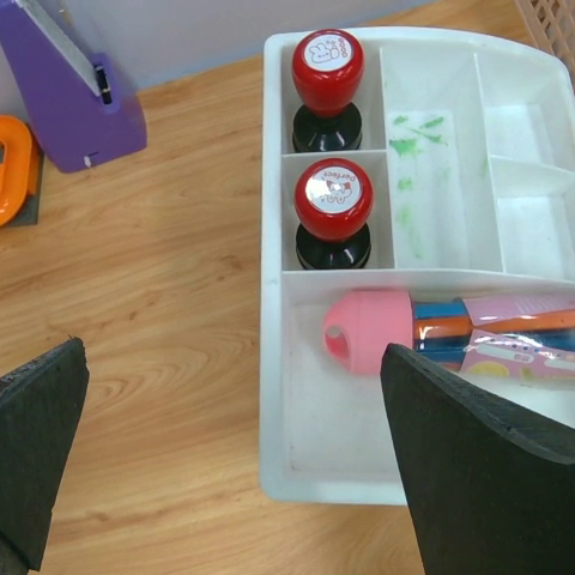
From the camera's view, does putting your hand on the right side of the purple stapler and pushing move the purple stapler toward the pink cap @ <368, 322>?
No
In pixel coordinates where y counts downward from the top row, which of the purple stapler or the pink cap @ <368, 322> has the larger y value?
The pink cap
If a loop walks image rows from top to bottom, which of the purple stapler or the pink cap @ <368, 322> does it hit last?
The pink cap
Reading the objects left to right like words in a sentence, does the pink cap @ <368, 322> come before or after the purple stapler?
After
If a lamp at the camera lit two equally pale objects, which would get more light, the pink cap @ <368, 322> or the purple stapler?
The pink cap
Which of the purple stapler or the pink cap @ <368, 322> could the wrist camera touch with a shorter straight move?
The pink cap
